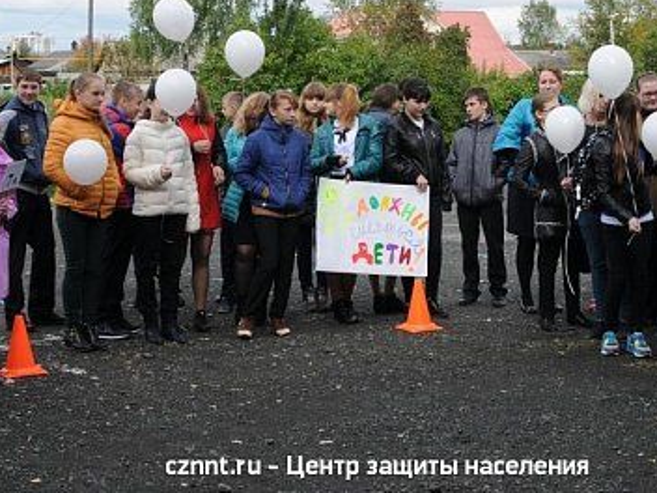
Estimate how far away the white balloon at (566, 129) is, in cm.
770.7
